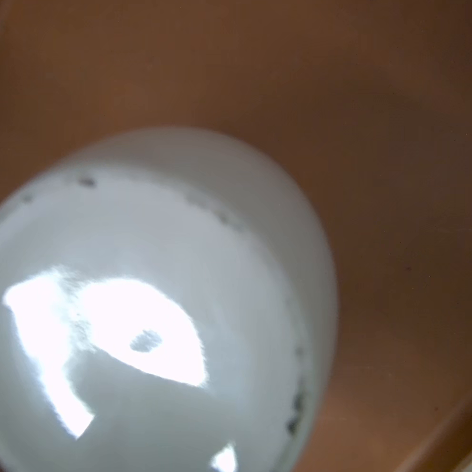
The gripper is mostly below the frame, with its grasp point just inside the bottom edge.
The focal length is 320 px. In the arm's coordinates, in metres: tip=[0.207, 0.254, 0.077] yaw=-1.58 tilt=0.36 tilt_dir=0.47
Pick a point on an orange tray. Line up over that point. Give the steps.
Orange tray: pixel (458, 118)
Spot straight below the gripper: (218, 362)
Offset right in the image ≈ 0.089 m
Offset up in the image ≈ 0.099 m
Image right, in the arm's axes = (cos(yaw), sin(yaw)) = (cos(-1.58), sin(-1.58)) = (-0.009, -1.000)
Image up, in the arm's axes = (-sin(yaw), cos(yaw)) = (1.000, -0.009)
Move = offset right × image right + offset up × image up = 0.089 × (-0.009, -1.000) + 0.099 × (1.000, -0.009) = (0.098, -0.090) m
Target = tip + move = (0.207, 0.254) + (0.098, -0.090) = (0.305, 0.164) m
Length of the move = √(0.098² + (-0.090)²) = 0.133 m
Lined up before moving (within 0.02 m)? 0.133 ≥ 0.02, so no
